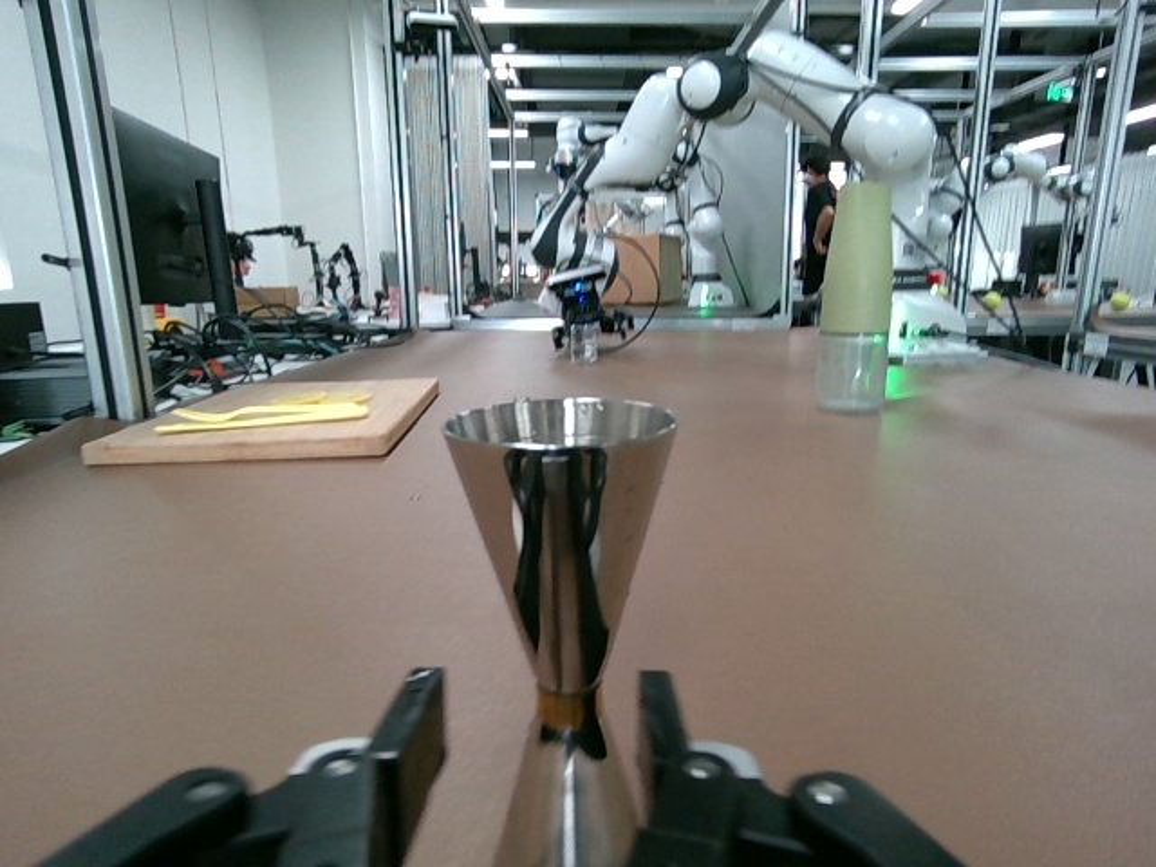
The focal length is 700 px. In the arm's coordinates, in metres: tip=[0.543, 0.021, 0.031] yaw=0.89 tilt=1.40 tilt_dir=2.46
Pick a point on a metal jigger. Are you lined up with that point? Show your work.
Metal jigger: pixel (562, 542)
Where the gripper would land if lowered straight down: (546, 836)
Gap right in the picture ≈ 0.008 m
Gap up in the picture ≈ -0.028 m (measured in the arm's xy plane; from this camera angle, the point appears above the landing spot)
Picture right, in the arm's axes = (cos(yaw), sin(yaw)) = (cos(0.89), sin(0.89)) = (0.629, 0.777)
Picture up, in the arm's axes = (-sin(yaw), cos(yaw)) = (-0.777, 0.629)
Move = gap right × picture right + gap up × picture up = 0.008 × (0.629, 0.777) + (-0.028) × (-0.777, 0.629) = (0.027, -0.011) m
New position = tip + move = (0.543, 0.021) + (0.027, -0.011) = (0.570, 0.010) m
Length of the move = √(0.027² + (-0.011)²) = 0.029 m
Lined up (within 0.02 m)? 0.029 ≥ 0.02, so no
